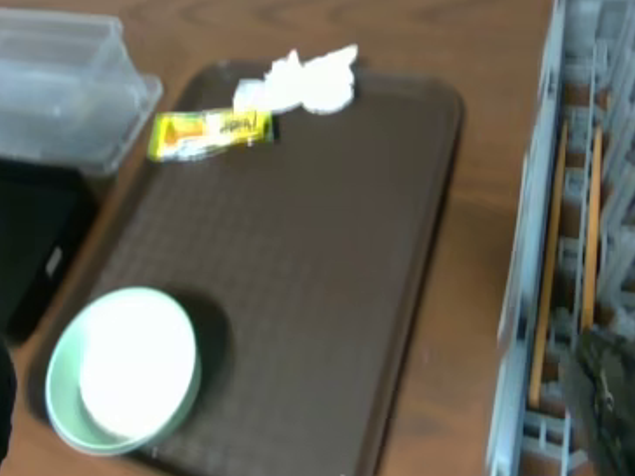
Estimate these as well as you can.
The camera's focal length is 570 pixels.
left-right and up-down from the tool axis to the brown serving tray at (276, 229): 0.7 centimeters left / 18.8 centimeters down.
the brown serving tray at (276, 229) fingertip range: 41.7 centimeters.
